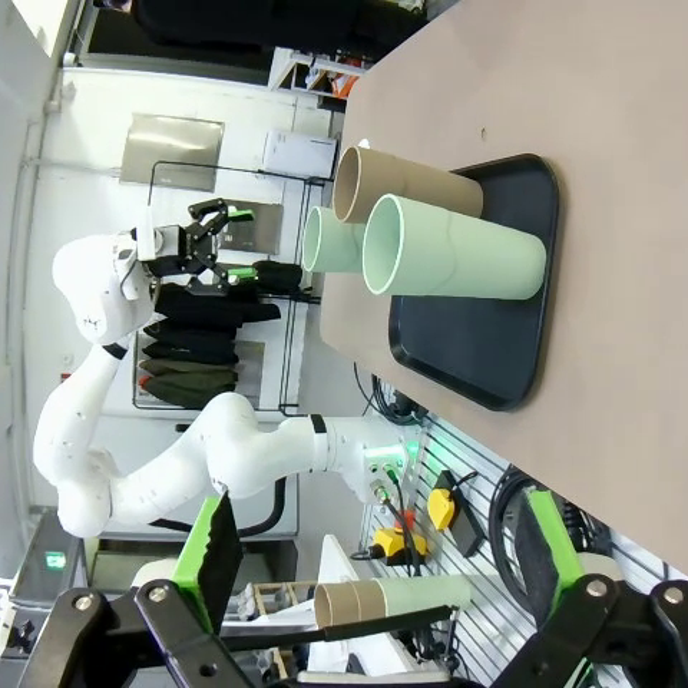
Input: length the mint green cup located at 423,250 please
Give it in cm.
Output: 17.3 centimeters
